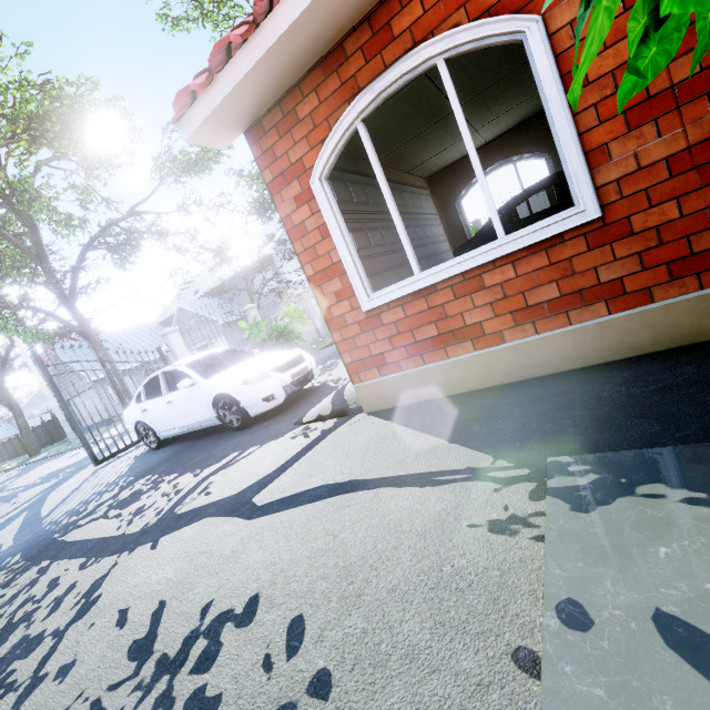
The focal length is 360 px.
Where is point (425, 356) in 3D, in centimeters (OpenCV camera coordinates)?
(67, 2, 339)

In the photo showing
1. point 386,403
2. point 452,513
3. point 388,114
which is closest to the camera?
point 452,513

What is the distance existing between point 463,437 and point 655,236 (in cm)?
184

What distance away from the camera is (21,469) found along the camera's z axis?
1870 cm

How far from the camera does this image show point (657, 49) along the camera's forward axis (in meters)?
1.31

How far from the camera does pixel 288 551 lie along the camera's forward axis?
2.05 metres

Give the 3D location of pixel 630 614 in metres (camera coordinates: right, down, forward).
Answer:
(0.72, 0.67, 0.92)

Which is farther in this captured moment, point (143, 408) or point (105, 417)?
point (105, 417)

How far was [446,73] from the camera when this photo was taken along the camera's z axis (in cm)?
260

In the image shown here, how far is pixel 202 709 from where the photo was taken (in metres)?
1.33

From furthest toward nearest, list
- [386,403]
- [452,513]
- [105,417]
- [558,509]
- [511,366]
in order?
[105,417] > [386,403] > [511,366] > [452,513] > [558,509]

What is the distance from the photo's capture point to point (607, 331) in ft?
8.66

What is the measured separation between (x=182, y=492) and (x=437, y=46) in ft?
15.4

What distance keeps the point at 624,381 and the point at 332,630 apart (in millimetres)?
2281

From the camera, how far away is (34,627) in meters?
2.42

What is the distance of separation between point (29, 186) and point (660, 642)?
15583 millimetres

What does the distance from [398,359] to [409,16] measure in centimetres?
269

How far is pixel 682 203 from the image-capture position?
223 centimetres

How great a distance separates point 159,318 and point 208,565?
32.9m

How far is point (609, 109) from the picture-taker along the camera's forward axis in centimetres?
225

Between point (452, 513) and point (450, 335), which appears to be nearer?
point (452, 513)

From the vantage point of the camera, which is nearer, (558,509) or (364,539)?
(558,509)

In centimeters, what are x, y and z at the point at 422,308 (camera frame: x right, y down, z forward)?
(61, -42, 325)
